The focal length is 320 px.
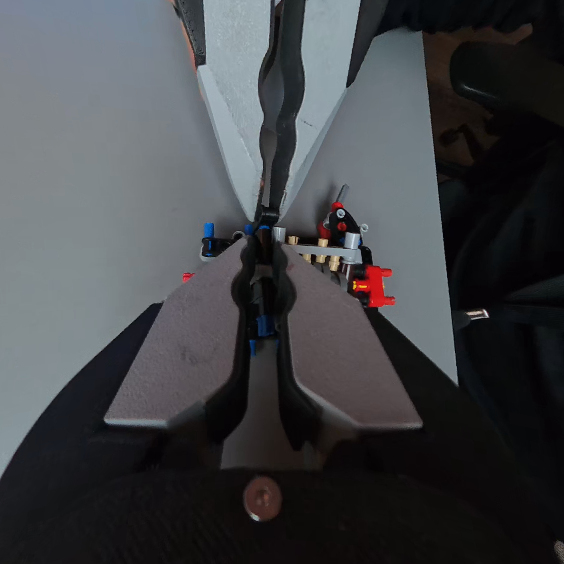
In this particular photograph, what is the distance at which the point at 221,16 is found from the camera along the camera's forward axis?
110 mm

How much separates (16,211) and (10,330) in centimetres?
5.6

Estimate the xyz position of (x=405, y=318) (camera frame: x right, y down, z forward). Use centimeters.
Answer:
(7.8, 2.3, 21.2)

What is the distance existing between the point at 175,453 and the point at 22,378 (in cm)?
11.7

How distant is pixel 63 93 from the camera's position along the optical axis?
16.6 cm

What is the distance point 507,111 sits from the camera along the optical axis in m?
0.362

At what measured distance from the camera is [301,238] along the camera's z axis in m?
0.191

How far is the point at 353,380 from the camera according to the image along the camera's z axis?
2.93 inches

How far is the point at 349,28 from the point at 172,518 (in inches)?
6.46

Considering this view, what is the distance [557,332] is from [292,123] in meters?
0.224

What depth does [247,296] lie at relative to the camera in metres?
0.116

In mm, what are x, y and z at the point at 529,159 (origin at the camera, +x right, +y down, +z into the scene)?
(292, -147, 396)

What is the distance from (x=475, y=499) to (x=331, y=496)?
2.5cm

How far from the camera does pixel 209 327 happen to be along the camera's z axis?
0.087 m

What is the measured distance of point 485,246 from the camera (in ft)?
0.928

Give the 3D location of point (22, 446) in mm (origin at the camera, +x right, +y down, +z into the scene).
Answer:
(-50, 31, 59)

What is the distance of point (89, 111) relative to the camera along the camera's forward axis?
0.169 m
